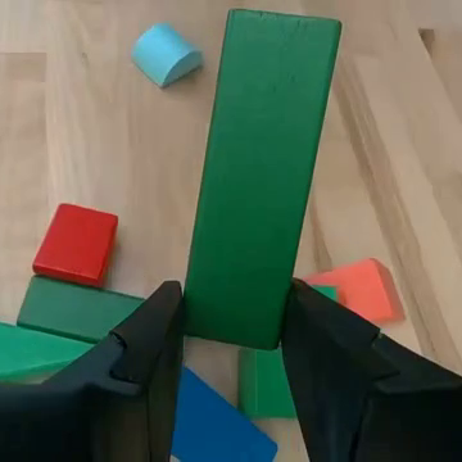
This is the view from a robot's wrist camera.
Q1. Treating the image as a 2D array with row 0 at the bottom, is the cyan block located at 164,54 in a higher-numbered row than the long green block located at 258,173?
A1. Yes.

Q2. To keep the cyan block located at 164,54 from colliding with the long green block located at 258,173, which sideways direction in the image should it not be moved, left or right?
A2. Right.

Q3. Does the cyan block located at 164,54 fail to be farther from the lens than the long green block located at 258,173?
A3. No.

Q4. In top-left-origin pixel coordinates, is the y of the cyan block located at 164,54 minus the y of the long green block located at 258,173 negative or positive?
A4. Negative.

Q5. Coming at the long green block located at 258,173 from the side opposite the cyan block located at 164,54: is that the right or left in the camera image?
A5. Right.

